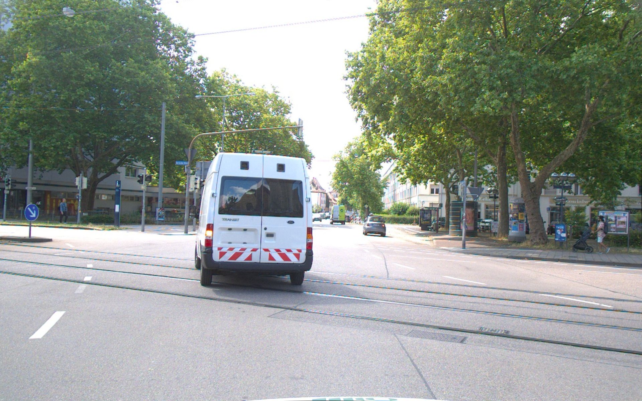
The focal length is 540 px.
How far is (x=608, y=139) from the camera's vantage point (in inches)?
1302

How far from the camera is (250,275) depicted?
9676 millimetres

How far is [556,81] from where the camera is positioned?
2577 cm

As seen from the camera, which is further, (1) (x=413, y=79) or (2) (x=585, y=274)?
(1) (x=413, y=79)

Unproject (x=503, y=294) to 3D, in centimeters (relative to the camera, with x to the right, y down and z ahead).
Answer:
(323, 170, 985)

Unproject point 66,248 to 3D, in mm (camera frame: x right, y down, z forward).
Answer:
(-8246, 1552, 17108)

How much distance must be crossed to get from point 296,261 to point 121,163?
189ft

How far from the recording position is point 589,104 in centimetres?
3057

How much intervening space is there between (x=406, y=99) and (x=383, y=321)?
21.7 metres

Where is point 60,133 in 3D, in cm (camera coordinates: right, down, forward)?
(-2071, -475, 4210)

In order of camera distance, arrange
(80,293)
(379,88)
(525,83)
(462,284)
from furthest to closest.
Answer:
(379,88), (525,83), (462,284), (80,293)

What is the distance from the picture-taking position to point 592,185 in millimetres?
40553

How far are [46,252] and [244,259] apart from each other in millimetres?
9187

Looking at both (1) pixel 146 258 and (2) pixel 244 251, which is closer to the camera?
(2) pixel 244 251

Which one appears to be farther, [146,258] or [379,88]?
[379,88]

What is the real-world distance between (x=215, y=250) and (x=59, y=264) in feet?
19.0

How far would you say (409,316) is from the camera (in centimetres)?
756

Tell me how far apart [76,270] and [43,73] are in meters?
32.8

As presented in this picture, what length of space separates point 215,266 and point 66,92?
37434 mm

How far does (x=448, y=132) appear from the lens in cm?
4458

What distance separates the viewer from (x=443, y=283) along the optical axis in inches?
445

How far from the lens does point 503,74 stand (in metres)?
23.9

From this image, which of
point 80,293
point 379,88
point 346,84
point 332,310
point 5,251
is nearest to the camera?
point 332,310
